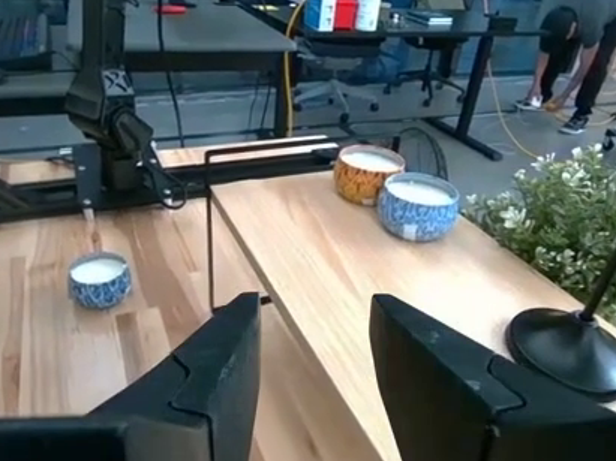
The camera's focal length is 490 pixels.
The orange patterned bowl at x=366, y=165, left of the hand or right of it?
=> right
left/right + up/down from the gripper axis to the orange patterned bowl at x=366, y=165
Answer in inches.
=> right 2.5 inches, down 1.6 inches
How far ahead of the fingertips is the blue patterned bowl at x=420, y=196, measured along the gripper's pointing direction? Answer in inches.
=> around 10.6 inches
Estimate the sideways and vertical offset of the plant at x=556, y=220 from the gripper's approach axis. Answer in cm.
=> right 19.5 centimeters, down 6.4 centimeters
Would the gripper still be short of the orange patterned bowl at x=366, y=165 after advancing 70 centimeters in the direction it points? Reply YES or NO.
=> NO
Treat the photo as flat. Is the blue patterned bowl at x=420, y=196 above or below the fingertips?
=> above
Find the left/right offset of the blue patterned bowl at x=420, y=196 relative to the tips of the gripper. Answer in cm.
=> right 10.0 centimeters
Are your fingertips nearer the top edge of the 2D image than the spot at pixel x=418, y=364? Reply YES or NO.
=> YES
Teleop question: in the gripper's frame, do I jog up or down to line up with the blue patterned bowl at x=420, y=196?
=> down
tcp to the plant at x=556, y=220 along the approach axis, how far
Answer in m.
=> around 0.242 meters
